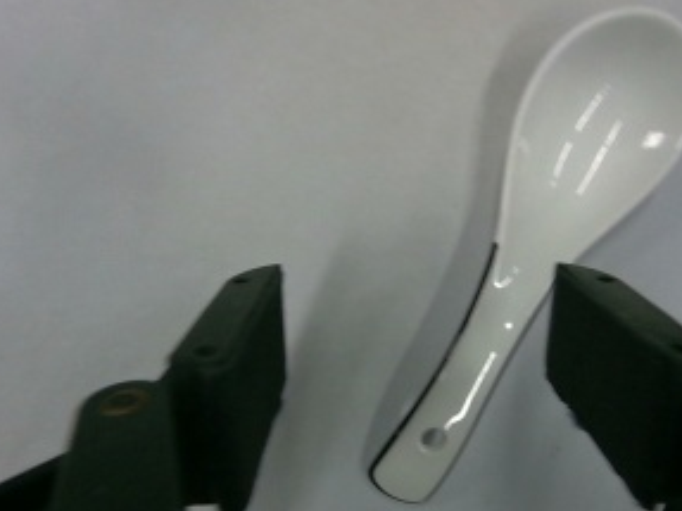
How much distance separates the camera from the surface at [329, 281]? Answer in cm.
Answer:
13.5
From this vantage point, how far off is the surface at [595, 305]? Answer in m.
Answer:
0.084
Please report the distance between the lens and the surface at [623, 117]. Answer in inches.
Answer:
5.5
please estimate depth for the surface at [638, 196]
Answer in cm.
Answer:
13.7
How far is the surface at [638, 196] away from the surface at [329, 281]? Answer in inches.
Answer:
3.5
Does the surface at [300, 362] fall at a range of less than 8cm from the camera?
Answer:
No.
